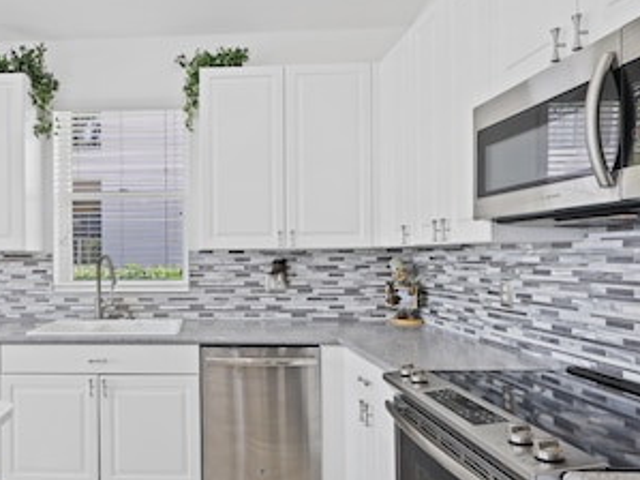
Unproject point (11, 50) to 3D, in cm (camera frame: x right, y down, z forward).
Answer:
(-187, -116, 293)

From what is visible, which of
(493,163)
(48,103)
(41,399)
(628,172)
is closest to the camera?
(628,172)

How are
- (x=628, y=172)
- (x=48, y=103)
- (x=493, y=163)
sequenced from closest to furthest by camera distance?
(x=628, y=172)
(x=493, y=163)
(x=48, y=103)

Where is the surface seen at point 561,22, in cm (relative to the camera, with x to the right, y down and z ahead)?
(60, -57, 168)

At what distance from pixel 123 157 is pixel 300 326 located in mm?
1502

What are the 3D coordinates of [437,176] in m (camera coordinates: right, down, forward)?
(0.44, -0.25, 2.44)

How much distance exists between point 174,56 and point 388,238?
5.62 feet

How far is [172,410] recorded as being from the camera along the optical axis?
260cm

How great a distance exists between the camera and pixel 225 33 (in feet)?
10.9

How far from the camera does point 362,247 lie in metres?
3.16

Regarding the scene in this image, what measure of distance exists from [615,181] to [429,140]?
46.6 inches

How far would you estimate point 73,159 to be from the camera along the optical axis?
10.2 ft

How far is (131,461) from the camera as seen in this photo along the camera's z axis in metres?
2.55

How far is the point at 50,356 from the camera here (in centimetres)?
249

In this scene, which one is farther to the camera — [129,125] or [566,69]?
[129,125]

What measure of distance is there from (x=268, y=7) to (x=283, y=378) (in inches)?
81.7

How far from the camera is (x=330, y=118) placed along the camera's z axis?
3054mm

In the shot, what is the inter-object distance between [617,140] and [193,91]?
221 cm

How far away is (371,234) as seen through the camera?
3.10 m

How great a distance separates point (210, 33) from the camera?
129 inches

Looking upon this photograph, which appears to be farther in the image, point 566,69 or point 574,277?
point 574,277

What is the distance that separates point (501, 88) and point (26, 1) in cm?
251

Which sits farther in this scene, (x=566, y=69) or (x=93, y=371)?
(x=93, y=371)
